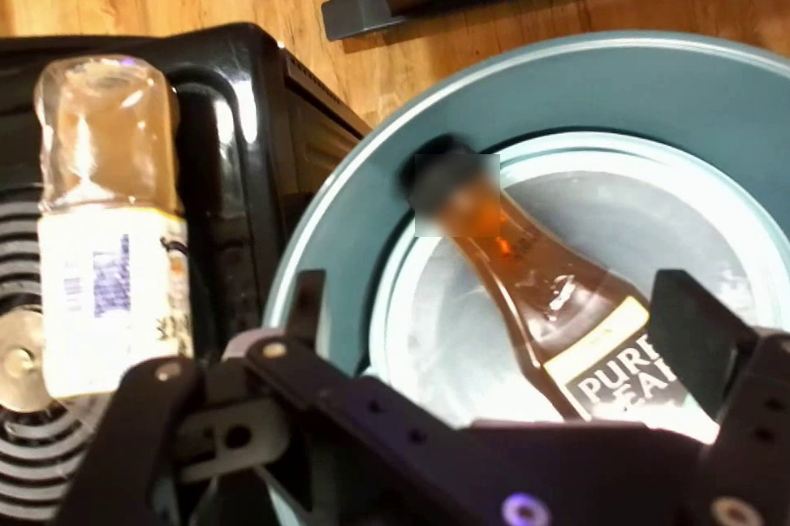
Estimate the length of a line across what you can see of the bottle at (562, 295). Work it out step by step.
True size ~ 5.1 cm
Edge pixels: (508, 331), (605, 267)
Size in the image = sqrt((605 - 508)**2 + (331 - 267)**2) = 116 px
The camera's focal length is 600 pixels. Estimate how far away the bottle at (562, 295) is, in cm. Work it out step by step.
Distance from the camera = focal length * true size / size in the image = 600 * 5.1 / 116 = 26.4 cm
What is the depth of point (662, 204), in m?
0.307
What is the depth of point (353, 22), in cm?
114.4
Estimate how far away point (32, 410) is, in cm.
35.1
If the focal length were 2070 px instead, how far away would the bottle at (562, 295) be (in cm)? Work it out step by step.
Distance from the camera = focal length * true size / size in the image = 2070 * 5.1 / 116 = 91.0 cm
